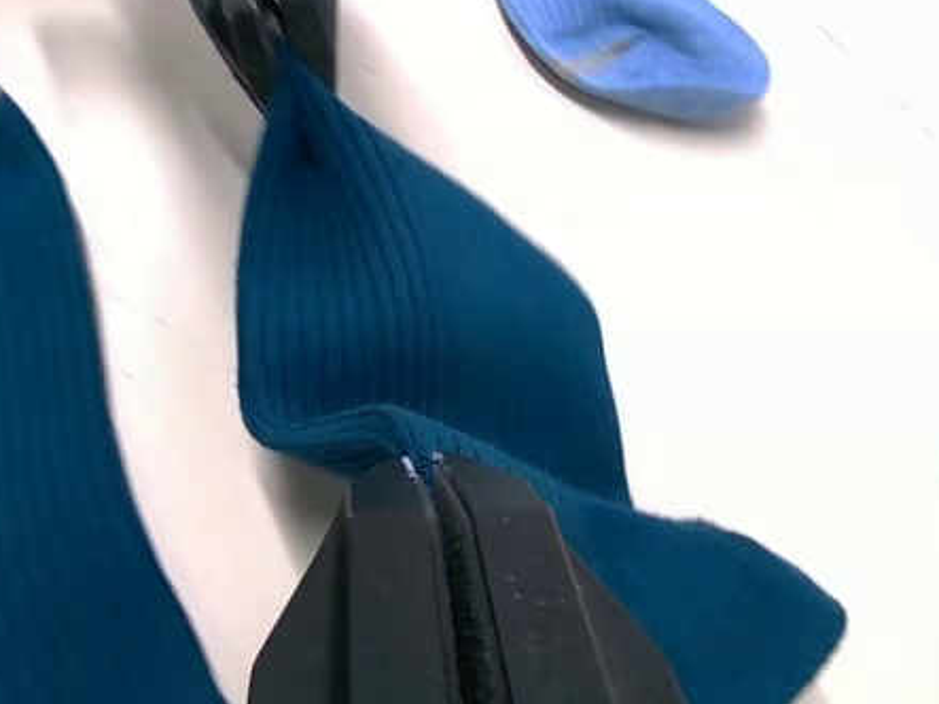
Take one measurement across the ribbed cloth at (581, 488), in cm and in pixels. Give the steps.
Actual span ≈ 13.7 cm
Edges: (245, 221), (815, 675)
Apparent span = √((815 - 245)² + (675 - 221)²) = 729 px
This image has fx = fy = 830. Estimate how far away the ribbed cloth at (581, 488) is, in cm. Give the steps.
Distance = focal length · actual span / apparent span = 830 · 13.7 / 729 = 15.6 cm
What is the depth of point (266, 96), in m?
0.183
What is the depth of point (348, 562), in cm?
6.9
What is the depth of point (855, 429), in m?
0.194
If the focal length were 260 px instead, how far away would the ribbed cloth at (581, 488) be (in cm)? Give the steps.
Distance = focal length · actual span / apparent span = 260 · 13.7 / 729 = 4.9 cm
